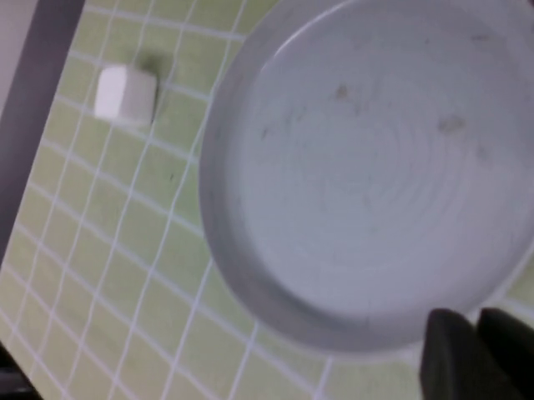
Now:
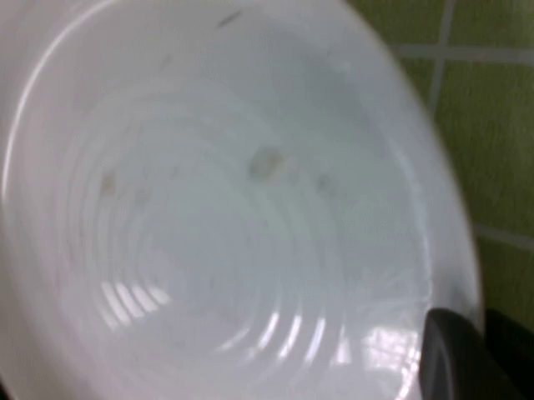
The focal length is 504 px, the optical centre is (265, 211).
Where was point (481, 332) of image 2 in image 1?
on the gripper
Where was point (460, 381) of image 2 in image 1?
on the gripper
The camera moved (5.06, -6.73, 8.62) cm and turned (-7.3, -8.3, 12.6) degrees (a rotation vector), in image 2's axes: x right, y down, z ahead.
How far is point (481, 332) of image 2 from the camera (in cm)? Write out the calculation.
Match in image 1: it moves with the camera, so can't triangulate
Depth ≈ 10.6 cm
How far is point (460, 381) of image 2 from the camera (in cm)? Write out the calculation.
Match in image 1: it moves with the camera, so can't triangulate
Depth ≈ 8.7 cm
